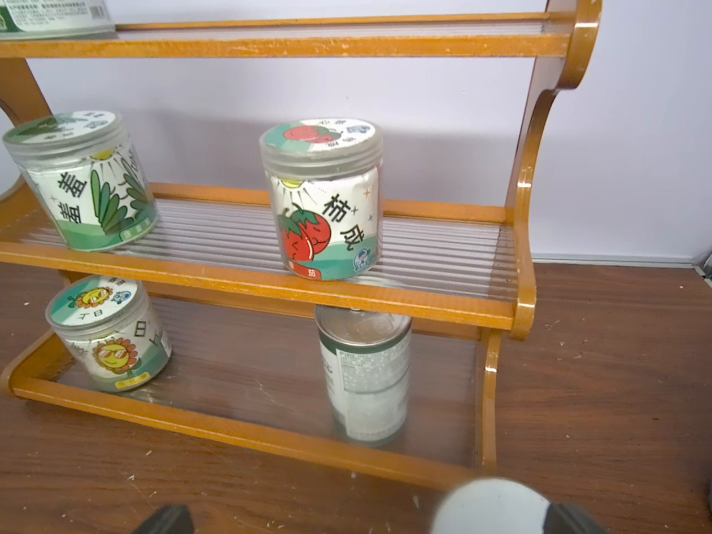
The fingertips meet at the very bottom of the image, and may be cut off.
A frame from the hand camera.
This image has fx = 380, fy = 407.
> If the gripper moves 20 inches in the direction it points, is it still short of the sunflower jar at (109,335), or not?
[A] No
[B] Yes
A
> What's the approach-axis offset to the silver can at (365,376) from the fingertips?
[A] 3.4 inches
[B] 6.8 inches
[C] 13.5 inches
B
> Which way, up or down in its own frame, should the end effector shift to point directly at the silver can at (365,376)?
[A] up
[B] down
B
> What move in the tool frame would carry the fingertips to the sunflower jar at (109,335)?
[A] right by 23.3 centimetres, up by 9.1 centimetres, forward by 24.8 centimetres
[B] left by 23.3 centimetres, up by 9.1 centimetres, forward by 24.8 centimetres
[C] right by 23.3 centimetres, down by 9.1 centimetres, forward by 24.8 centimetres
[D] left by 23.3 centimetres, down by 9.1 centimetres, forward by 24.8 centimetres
D
